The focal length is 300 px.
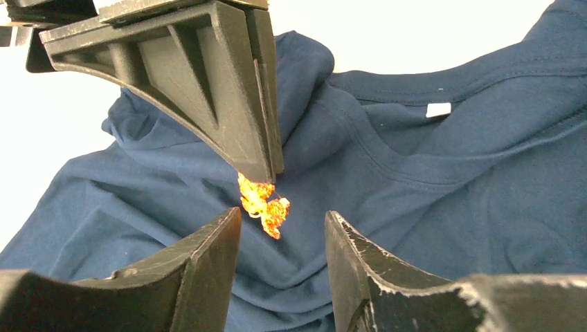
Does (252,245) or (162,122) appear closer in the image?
(252,245)

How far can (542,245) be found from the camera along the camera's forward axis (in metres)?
0.168

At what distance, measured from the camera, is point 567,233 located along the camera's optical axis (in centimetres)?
16.4

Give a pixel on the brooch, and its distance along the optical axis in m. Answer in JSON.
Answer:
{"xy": [263, 205], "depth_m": 0.156}

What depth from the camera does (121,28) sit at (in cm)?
12.2

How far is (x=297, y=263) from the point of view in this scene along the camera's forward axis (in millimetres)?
224

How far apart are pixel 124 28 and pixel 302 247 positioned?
0.569 ft

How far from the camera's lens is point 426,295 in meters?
0.042

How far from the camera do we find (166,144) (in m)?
0.260

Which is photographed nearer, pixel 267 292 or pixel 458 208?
pixel 458 208

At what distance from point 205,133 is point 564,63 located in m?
0.190

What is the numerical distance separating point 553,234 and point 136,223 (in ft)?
1.006

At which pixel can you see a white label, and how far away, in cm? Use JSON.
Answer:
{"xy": [438, 109], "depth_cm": 19.9}

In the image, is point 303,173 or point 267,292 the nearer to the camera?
point 267,292

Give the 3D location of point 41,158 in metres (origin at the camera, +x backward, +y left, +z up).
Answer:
(-0.360, 0.312, 0.011)

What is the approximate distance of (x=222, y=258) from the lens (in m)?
0.110

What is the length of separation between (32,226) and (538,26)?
1.654 feet

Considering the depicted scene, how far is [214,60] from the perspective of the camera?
0.416 ft

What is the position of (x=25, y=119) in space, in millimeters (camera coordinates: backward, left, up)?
(-384, 354, 62)
